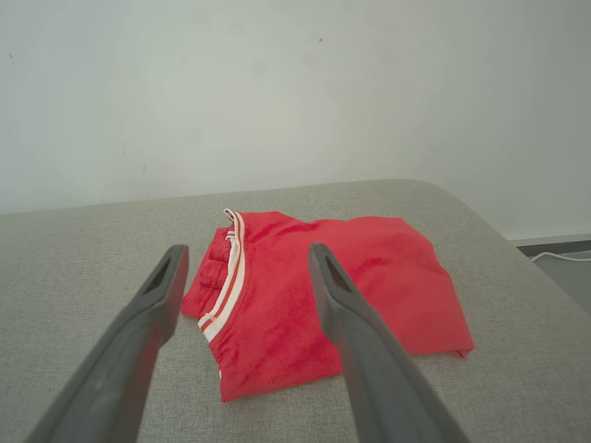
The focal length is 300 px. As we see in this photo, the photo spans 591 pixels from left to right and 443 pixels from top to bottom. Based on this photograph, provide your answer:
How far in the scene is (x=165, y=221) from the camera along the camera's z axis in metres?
0.391

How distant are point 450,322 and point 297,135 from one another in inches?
18.47

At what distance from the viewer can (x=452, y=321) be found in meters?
0.239

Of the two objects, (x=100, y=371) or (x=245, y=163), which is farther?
(x=245, y=163)

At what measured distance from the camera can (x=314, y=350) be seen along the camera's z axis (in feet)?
0.707

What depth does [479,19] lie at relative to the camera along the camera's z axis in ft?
1.821

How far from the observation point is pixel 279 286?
243mm

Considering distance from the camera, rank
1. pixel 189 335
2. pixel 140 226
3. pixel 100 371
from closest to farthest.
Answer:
1. pixel 100 371
2. pixel 189 335
3. pixel 140 226

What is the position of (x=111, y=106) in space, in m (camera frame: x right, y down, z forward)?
(-0.355, -0.225, 0.542)

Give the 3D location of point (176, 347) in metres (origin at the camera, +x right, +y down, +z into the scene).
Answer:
(-0.095, 0.101, 0.233)

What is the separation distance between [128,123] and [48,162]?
0.209m

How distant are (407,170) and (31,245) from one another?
69.2cm

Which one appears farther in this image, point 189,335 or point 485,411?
point 189,335

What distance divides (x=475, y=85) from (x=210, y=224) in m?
0.575

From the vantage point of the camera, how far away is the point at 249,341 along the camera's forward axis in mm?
209

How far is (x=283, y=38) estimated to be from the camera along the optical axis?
0.528 m

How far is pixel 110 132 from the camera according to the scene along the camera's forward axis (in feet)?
1.858

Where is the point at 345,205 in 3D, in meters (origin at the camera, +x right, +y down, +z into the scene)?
(0.066, -0.021, 0.421)

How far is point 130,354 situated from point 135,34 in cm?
60.6

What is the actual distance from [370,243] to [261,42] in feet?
1.417

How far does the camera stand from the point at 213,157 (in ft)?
2.039

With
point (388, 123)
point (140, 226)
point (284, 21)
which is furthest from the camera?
point (388, 123)

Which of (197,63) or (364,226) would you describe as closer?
(364,226)
